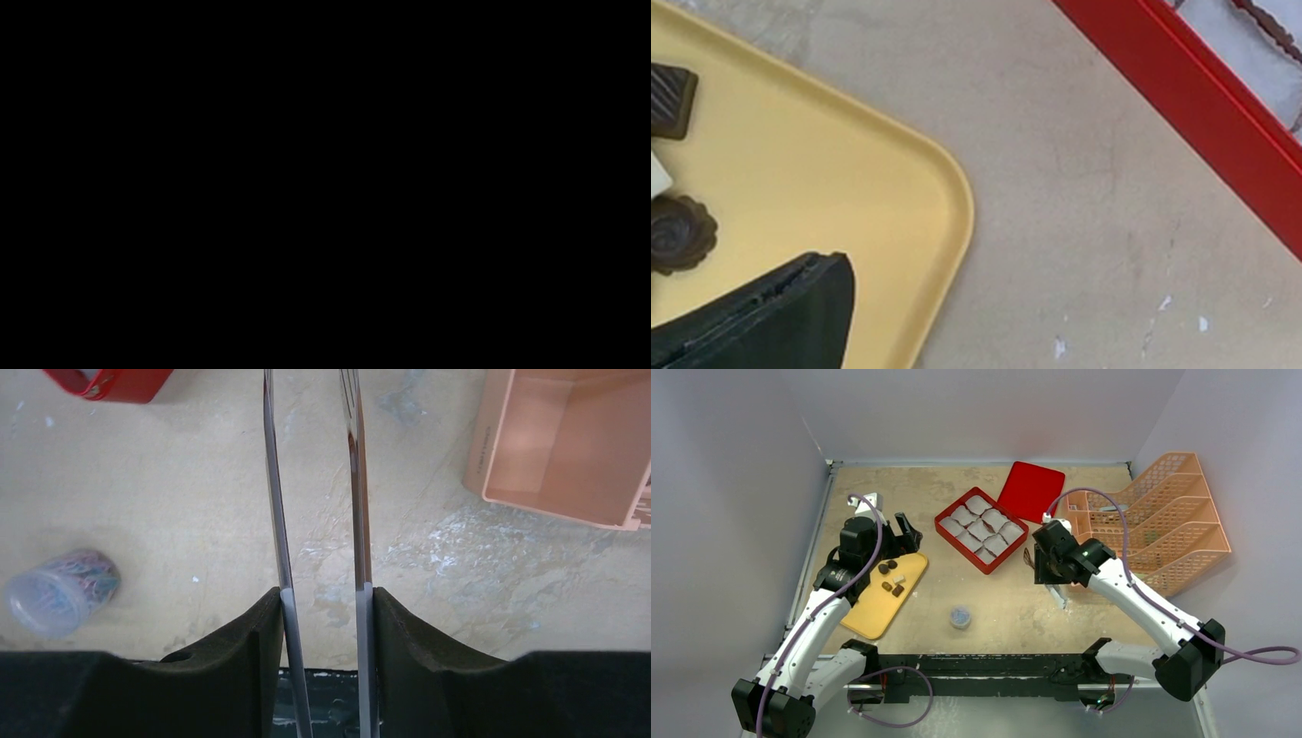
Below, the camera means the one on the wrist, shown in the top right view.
### What is the distance between the camera and the tray @ [781, 143] in inches? Just the number.
13.3

### What is the distance between the camera and pixel [1048, 205] in inches? Just the number.
14.3

### What is the distance between the camera and pixel [1255, 118] in inches? Just the number.
13.0

### What is the distance between the camera and pixel [1031, 0] in inches? Just the number.
14.8

### What is the distance between the camera and pixel [731, 246] in inches? Just the number.
13.0

### What is the distance between the camera and pixel [769, 103] in inches? Just the number.
13.4

### depth from camera for pixel [1037, 151]
(in inches) Just the number.
14.4

